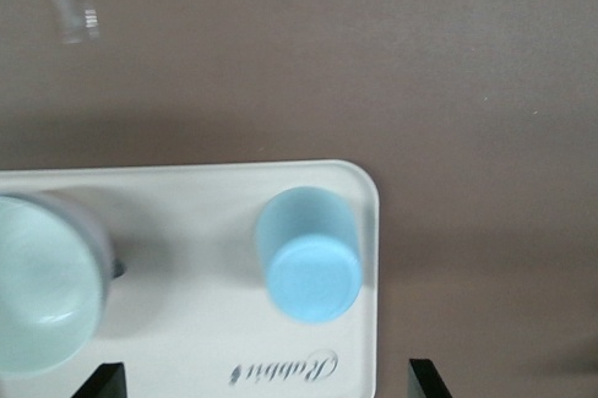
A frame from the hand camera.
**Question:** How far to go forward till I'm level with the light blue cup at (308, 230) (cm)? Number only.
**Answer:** 10.9

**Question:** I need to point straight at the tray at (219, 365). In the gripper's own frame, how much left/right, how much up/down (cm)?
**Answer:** left 5.3, down 9.5

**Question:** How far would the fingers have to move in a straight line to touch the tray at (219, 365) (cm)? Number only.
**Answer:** 23.0

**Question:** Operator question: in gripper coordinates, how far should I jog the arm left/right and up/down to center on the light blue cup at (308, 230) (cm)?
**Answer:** right 1.5, up 3.0

